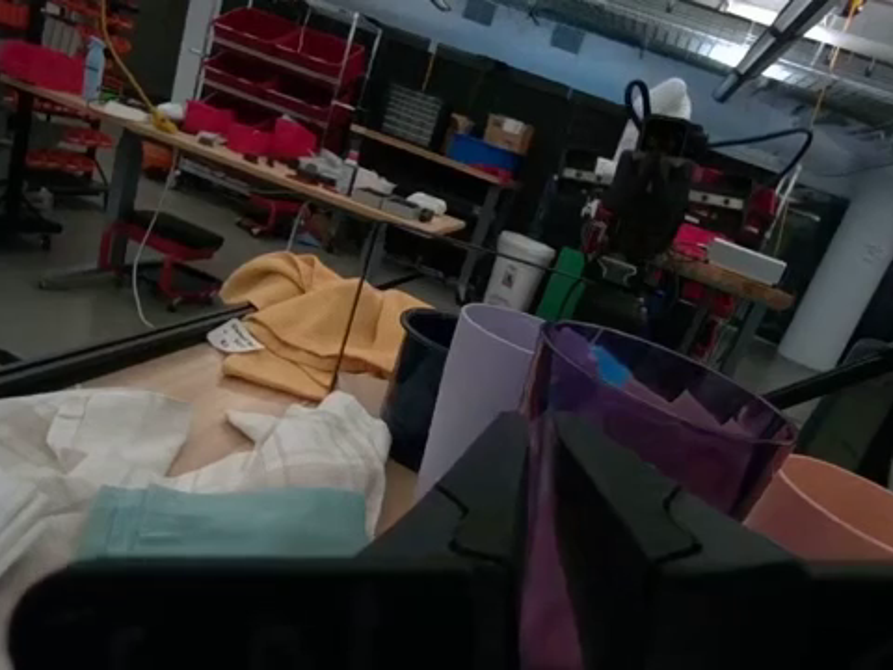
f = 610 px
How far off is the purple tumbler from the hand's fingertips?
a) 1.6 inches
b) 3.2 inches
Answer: b)
